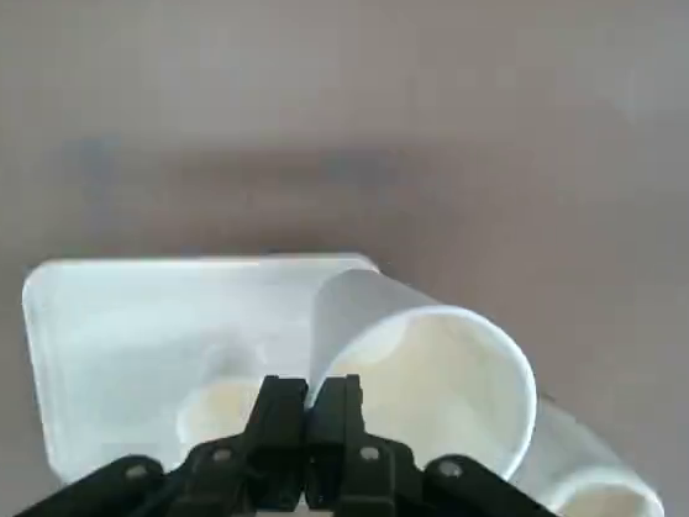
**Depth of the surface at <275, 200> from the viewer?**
Approximately 411mm.

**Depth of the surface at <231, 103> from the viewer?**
Approximately 382mm.

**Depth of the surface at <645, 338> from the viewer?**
Approximately 526mm.

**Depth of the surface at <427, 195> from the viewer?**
Approximately 434mm.

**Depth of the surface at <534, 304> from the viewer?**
Approximately 487mm.

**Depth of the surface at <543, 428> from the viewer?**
Approximately 458mm.

